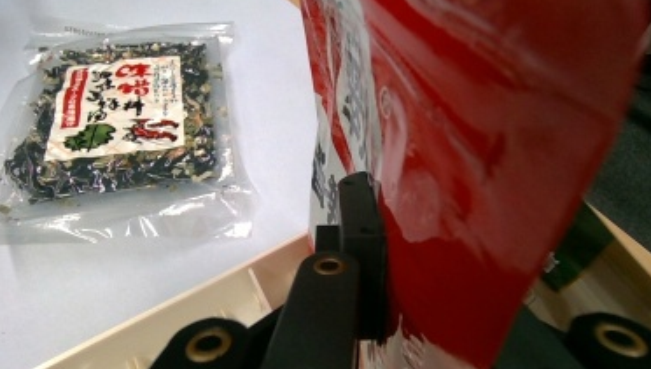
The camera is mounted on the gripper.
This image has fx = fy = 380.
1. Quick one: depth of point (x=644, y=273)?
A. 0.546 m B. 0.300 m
B
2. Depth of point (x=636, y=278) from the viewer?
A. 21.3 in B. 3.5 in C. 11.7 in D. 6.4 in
C
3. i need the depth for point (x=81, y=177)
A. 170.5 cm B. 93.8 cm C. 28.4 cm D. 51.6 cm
C
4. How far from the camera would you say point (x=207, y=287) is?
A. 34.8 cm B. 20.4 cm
B
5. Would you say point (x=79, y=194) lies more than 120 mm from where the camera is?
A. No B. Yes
B
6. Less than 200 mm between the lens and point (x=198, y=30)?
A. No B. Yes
A
